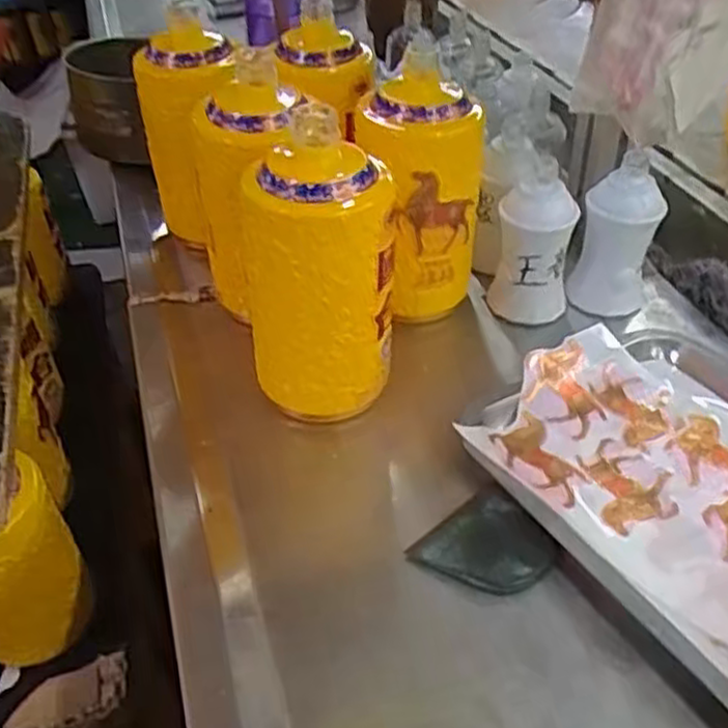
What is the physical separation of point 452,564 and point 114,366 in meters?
0.766

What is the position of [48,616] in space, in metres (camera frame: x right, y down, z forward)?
(-0.222, 0.177, 0.536)

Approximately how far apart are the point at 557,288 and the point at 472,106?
150 mm

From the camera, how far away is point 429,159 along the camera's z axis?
0.492 meters

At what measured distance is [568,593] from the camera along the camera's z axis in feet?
1.312

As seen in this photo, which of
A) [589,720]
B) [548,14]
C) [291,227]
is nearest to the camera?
[589,720]

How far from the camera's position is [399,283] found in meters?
0.554

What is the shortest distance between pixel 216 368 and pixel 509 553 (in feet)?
0.882

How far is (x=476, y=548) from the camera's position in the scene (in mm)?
413

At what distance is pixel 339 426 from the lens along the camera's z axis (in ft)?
1.626

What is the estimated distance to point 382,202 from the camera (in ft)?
1.391

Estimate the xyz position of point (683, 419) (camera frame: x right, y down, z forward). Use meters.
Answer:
(0.209, 0.036, 0.499)

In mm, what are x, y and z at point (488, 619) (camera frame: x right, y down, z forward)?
(63, 129, 384)

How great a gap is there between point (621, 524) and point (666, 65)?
0.952 ft

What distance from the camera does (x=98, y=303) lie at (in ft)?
3.328

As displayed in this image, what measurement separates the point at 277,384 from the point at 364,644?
178 mm

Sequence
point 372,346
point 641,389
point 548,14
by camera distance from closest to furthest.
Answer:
point 372,346, point 641,389, point 548,14

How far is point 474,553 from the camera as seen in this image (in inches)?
16.16

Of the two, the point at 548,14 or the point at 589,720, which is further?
the point at 548,14

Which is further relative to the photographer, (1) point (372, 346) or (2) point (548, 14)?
(2) point (548, 14)

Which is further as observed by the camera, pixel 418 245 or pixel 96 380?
pixel 96 380

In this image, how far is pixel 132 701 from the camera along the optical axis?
2.046 ft

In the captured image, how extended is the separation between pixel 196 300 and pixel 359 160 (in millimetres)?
224
